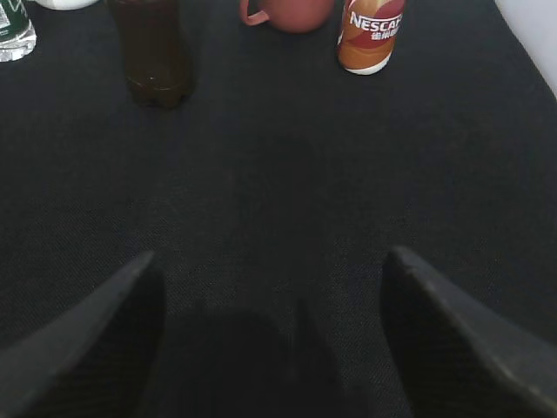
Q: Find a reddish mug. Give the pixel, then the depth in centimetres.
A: (287, 13), 40 centimeters
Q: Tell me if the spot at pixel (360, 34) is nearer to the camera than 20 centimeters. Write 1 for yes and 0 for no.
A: 0
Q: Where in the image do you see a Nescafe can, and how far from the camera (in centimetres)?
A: (372, 35), 35 centimeters
